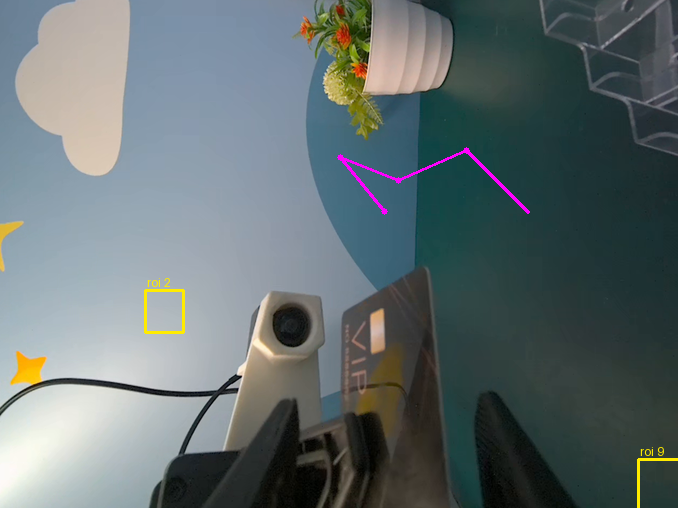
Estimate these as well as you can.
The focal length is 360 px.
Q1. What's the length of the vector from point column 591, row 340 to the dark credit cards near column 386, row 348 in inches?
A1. It comes to 7.9 inches.

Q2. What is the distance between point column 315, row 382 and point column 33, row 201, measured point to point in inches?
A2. About 26.5 inches, straight-line.

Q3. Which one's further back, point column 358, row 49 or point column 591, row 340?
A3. Point column 358, row 49 is further away.

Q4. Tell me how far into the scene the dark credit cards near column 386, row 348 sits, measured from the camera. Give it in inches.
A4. 4.1 inches from the camera.

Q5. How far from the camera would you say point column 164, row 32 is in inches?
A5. It's roughly 24.5 inches from the lens.

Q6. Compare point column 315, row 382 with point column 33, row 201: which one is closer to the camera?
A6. Point column 315, row 382 is nearer.

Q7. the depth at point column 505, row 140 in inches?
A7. I'd say 13.1 inches.

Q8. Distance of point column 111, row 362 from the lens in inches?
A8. Its depth is about 26.4 inches.

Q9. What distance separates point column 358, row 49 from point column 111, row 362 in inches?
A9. Approximately 24.4 inches.

